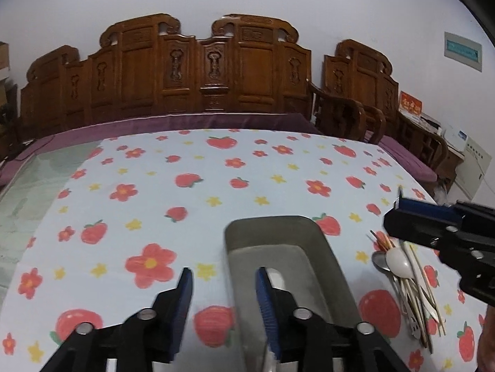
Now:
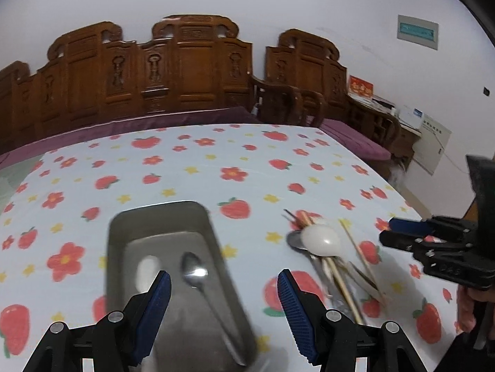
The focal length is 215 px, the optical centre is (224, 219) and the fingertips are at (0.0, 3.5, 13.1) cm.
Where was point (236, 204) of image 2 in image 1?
[327, 220]
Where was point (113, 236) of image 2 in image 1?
[227, 246]
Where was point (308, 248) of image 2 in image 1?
[392, 269]
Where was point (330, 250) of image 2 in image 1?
[407, 272]
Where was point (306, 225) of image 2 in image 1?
[388, 247]
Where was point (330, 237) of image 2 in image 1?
[407, 260]
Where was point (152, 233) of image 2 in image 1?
[253, 244]
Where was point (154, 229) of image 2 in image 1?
[258, 240]
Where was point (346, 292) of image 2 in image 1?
[417, 311]
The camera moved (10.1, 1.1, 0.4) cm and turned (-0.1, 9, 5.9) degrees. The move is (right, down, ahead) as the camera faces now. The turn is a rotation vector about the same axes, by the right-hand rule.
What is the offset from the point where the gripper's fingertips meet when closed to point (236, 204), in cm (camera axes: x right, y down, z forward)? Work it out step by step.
Same point in image 1: (327, 220)
Lens distortion: too large to triangulate
Estimated depth ≈ 35.7 cm
Right of the camera = (x - centre x) · depth / focal length = (236 - 224) · 35.7 / 215 = 2.0 cm
Down from the camera = (y - centre y) · depth / focal length = (204 - 219) · 35.7 / 215 = -2.5 cm
From the fingertips = (right, down, depth) - fingertips = (2.0, -2.5, 35.7) - (0.0, 3.5, 13.1) = (2.0, -6.0, 22.6) cm
Between the fingers? no
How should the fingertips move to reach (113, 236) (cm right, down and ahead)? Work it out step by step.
Same point in image 1: (227, 246)
Lens distortion: too large to triangulate
Estimated depth ≈ 23.1 cm
Right of the camera ≈ -13.3 cm
Down from the camera ≈ 2.0 cm
From the fingertips = (right, down, depth) - fingertips = (-13.3, 2.0, 23.1) - (0.0, 3.5, 13.1) = (-13.3, -1.5, 10.0) cm
Between the fingers? no
